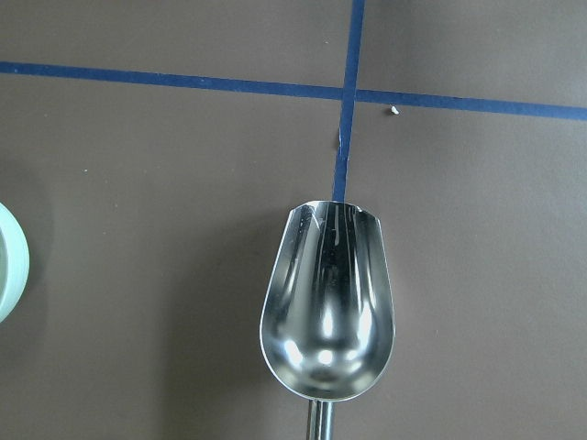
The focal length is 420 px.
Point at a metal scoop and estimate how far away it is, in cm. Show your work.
Pixel: (326, 318)
Edge pixels: (260, 320), (393, 320)
Apparent size = 393 - 260 = 133 px
Actual size: about 9.8 cm
Distance from the camera = focal length * actual size / apparent size = 420 * 9.8 / 133 = 30.9 cm
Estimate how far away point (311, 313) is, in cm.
32.3
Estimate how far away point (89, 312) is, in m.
0.358
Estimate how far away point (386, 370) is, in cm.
34.5
